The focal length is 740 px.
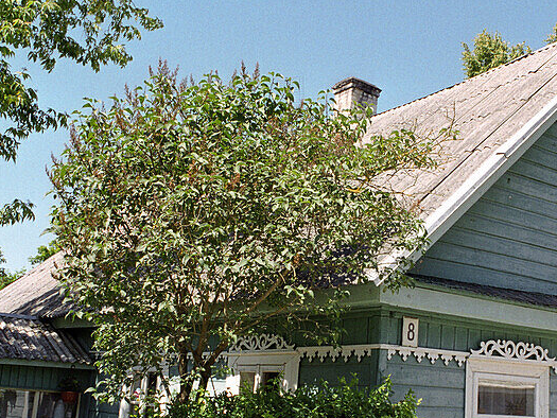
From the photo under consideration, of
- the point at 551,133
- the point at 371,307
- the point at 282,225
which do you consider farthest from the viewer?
the point at 551,133

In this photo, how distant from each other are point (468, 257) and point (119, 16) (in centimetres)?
936

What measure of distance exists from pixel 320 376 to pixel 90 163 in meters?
3.17

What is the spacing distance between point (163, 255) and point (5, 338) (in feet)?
27.2

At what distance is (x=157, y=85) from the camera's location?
6841 millimetres

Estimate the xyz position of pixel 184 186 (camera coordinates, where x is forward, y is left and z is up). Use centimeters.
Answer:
(605, 73, 17)

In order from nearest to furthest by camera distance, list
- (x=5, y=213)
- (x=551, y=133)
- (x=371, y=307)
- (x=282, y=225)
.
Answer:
(x=282, y=225) → (x=371, y=307) → (x=551, y=133) → (x=5, y=213)

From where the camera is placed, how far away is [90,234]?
6.41 metres

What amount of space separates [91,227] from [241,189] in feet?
4.45

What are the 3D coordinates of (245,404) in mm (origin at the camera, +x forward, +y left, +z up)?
(6110, 268, -1620)

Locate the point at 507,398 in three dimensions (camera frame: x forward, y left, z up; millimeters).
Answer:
(8111, -2608, -2158)

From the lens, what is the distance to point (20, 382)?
42.7 ft

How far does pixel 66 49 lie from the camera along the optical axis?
1414cm

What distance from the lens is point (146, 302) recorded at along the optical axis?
21.2ft

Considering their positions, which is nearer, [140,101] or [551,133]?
[140,101]

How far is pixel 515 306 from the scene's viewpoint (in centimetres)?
780

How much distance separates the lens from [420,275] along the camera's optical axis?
7.65m

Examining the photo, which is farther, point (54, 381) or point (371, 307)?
point (54, 381)

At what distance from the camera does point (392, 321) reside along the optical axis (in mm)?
7194

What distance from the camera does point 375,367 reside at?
23.2 ft

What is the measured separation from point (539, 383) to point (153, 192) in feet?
16.7

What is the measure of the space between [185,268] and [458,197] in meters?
3.00
